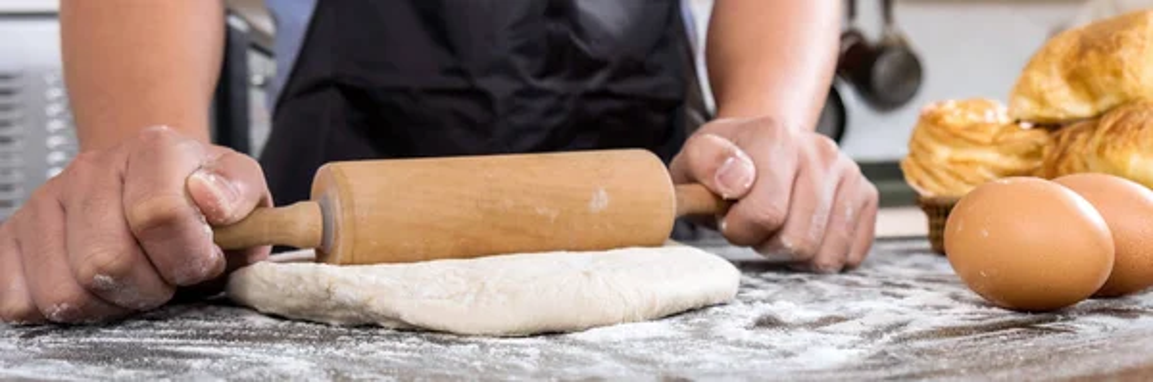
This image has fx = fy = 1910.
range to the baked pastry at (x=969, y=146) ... 101 centimeters
